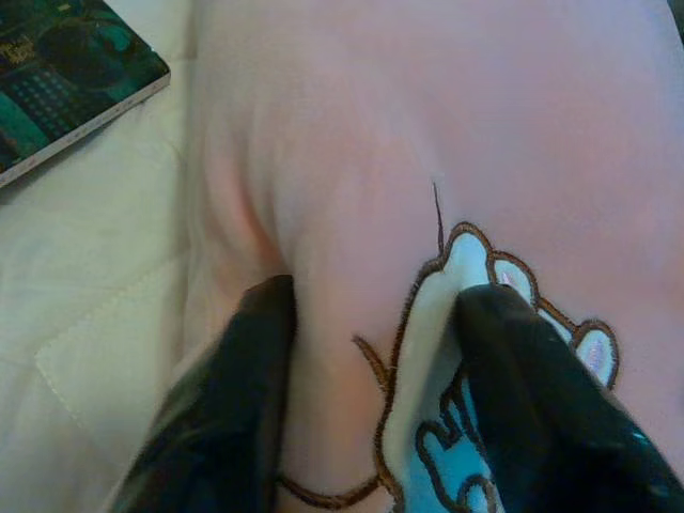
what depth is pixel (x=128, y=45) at Approx. 19.1 centimetres
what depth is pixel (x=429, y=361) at Approx. 8.5 centimetres
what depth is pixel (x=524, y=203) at Approx. 11.5 centimetres
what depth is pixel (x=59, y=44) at Approx. 17.5 centimetres
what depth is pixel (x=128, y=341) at Approx. 15.4 centimetres
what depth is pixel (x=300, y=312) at Approx. 8.2 centimetres
